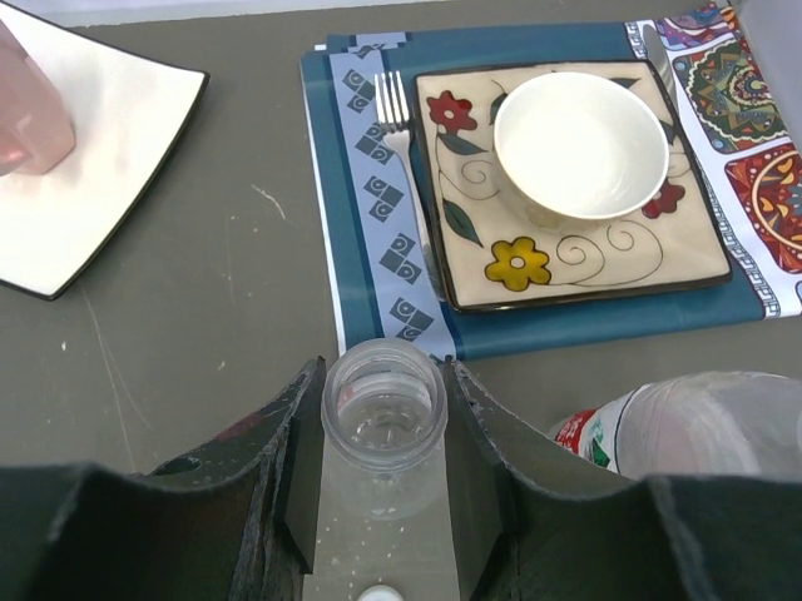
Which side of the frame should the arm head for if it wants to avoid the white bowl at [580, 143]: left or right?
left
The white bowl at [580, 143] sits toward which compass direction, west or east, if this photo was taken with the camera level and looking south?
west
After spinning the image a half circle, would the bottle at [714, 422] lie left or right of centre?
left
